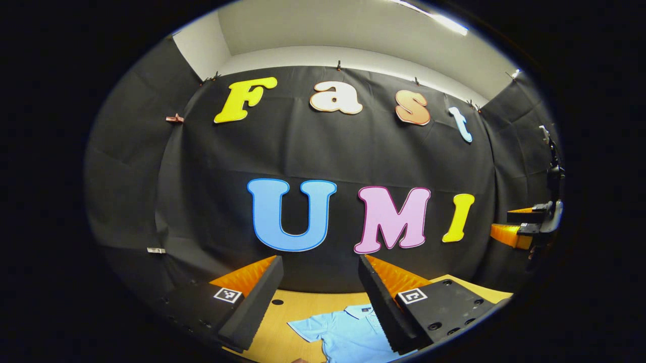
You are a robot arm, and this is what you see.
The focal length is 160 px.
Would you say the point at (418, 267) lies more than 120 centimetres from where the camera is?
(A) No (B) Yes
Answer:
A
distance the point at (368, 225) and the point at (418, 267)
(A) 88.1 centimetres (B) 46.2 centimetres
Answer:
B
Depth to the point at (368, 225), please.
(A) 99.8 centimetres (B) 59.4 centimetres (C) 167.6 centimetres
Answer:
B
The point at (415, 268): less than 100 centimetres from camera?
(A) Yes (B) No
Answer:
A
